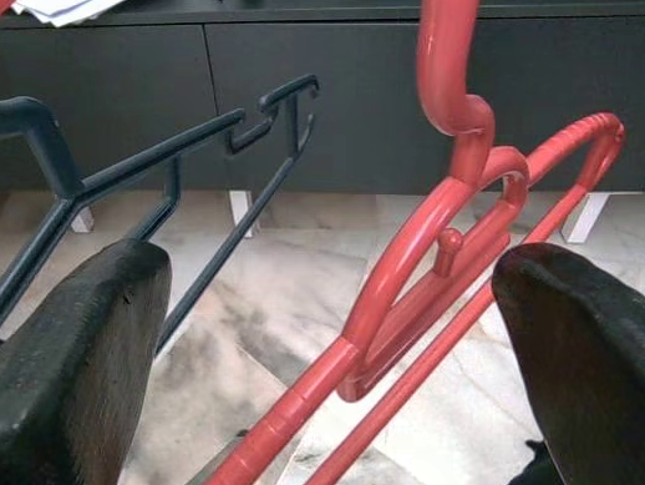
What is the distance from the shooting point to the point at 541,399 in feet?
0.294

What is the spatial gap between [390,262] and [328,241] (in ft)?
3.243

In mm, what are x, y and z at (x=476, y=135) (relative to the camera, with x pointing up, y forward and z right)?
(27, 129, 38)

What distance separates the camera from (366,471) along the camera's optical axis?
0.799 meters

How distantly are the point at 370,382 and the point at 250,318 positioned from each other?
0.846 m

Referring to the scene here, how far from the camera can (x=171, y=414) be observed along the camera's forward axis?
2.833 feet

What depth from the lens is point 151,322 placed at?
8.9 centimetres

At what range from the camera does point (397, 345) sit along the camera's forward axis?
16.9cm

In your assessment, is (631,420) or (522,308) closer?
(631,420)

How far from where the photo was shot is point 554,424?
85 millimetres

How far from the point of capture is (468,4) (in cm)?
9.2

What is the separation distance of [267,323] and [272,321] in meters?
0.011

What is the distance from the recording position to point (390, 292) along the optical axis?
0.134 metres

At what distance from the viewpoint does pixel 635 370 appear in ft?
0.216

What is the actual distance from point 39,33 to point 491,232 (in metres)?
0.750

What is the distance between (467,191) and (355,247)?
971 mm

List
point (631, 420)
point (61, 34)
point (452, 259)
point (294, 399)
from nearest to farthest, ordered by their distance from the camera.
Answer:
point (631, 420) → point (294, 399) → point (452, 259) → point (61, 34)

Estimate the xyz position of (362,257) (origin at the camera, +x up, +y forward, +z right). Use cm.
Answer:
(-3.2, 109.1, 8.5)

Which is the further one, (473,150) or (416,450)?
(416,450)

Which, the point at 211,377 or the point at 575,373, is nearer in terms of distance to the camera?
the point at 575,373

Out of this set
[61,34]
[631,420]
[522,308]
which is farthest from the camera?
[61,34]

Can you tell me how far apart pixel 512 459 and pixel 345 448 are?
72.6cm

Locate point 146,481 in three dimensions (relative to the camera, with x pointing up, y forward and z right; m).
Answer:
(-0.377, 0.791, -0.277)
